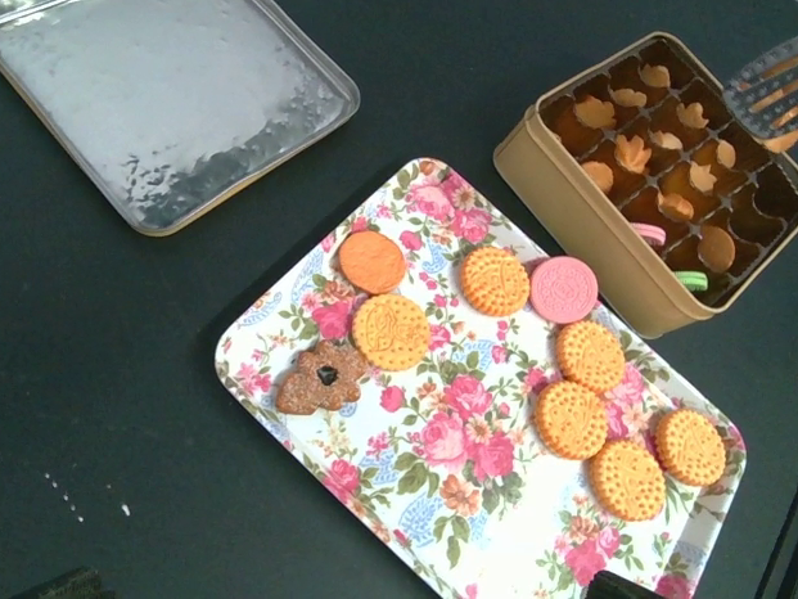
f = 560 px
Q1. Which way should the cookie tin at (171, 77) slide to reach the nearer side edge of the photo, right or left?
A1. left

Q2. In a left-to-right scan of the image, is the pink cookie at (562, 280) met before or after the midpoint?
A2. after

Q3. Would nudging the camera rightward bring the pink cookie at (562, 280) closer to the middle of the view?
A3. yes

